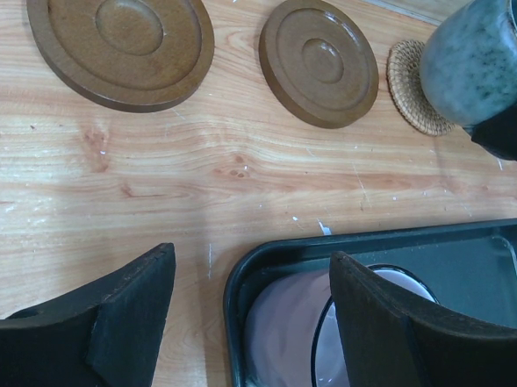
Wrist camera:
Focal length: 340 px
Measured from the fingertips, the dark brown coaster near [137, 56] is 15.0 cm away.
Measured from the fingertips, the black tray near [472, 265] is 27.2 cm away.
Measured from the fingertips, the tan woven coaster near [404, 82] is 26.0 cm away.
